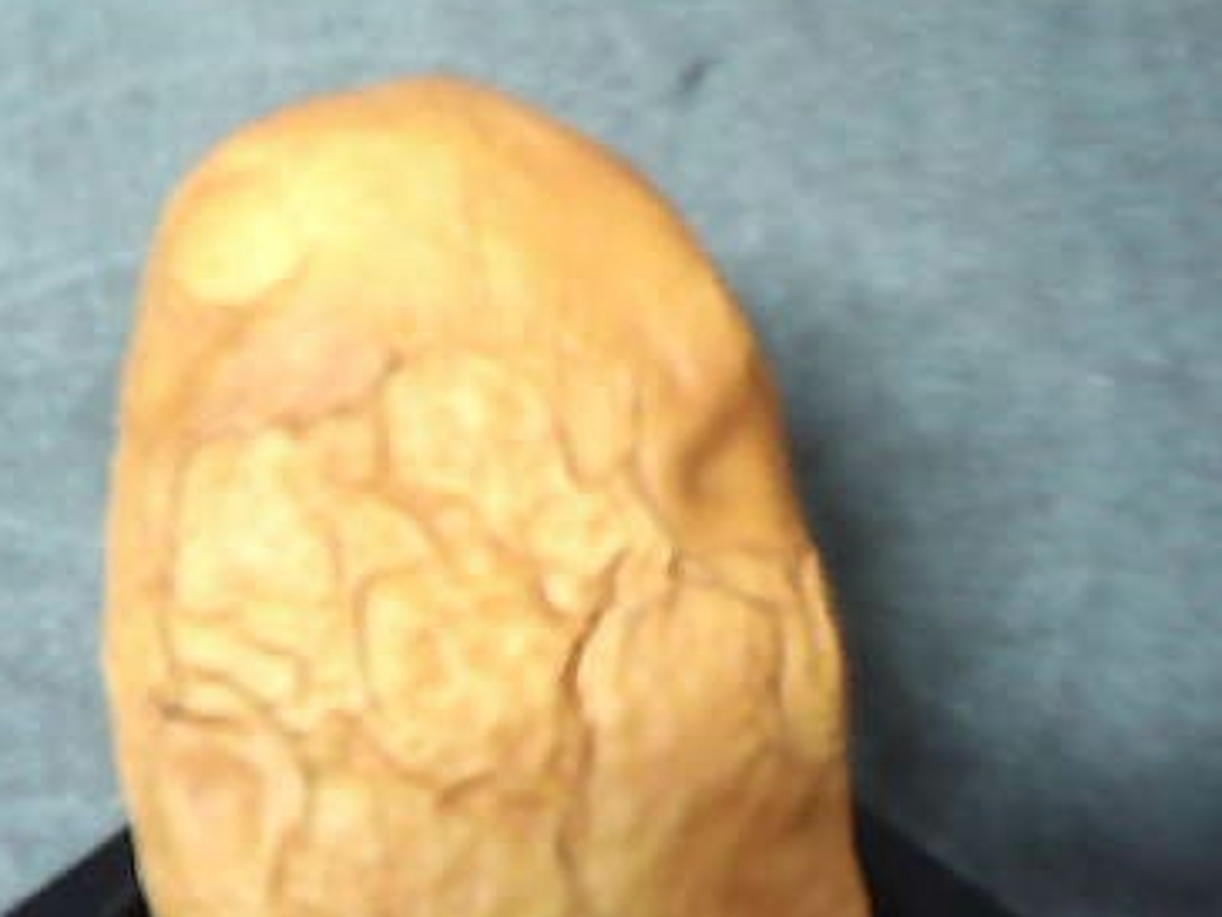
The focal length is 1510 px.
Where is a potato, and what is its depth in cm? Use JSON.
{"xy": [475, 663], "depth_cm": 9.7}
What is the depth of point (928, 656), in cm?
14.3
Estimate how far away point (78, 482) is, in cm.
14.7
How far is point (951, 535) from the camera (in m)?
0.144
